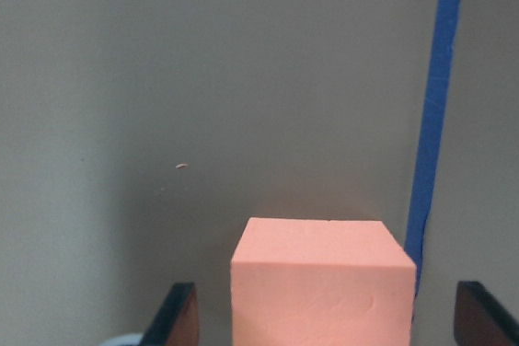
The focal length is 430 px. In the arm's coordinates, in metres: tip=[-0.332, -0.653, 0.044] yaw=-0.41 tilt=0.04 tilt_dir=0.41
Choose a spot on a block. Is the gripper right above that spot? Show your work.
Block: pixel (324, 288)
Going straight down, the gripper lands at: (324, 294)
Gap right in the image: about 0.000 m
Gap up in the image: about 0.009 m
Image right, in the arm's axes = (cos(yaw), sin(yaw)) = (cos(-0.41), sin(-0.41)) = (0.917, -0.399)
Image up, in the arm's axes = (-sin(yaw), cos(yaw)) = (0.399, 0.917)
Move = gap right * image right + gap up * image up = 0.000 * (0.917, -0.399) + 0.009 * (0.399, 0.917) = (0.004, 0.008) m
New position = tip + move = (-0.332, -0.653) + (0.004, 0.008) = (-0.328, -0.645) m
Distance to move = sqrt(0.004^2 + 0.008^2) = 0.009 m
Lined up (within 0.02 m)? 0.009 < 0.02, so yes
